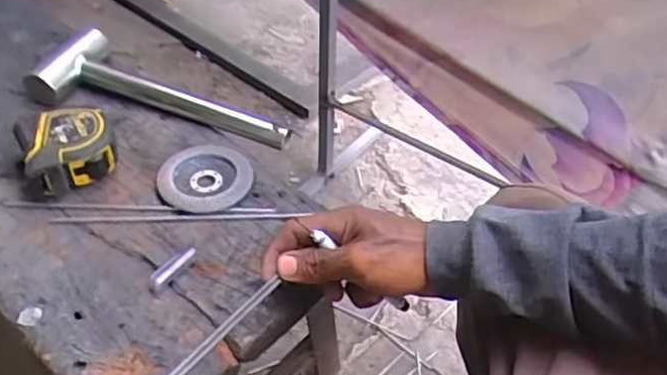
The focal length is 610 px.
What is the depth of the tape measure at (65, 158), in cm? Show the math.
Edges: (15, 135), (114, 135)
True span: about 8.7 cm
Span in pixels = 114 - 15 = 99 px
Distance = focal length * true span / span in pixels = 610 * 8.7 / 99 = 53.6 cm
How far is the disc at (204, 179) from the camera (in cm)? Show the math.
Edges: (156, 179), (254, 179)
True span: about 8.9 cm
Span in pixels = 254 - 156 = 98 px
Distance = focal length * true span / span in pixels = 610 * 8.9 / 98 = 55.4 cm
